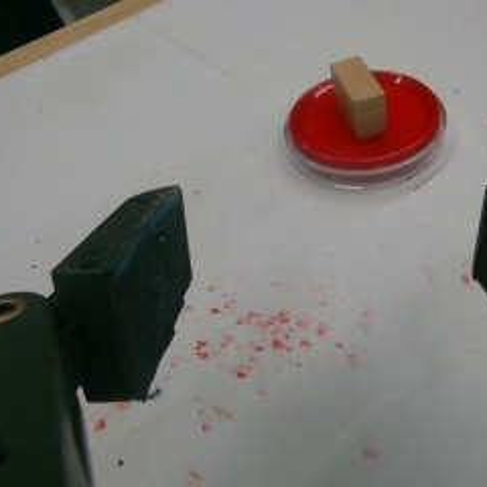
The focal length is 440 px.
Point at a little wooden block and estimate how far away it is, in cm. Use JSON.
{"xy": [358, 96], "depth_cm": 19.2}
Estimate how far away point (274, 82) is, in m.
0.278
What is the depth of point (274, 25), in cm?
32.6
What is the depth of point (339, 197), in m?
0.207
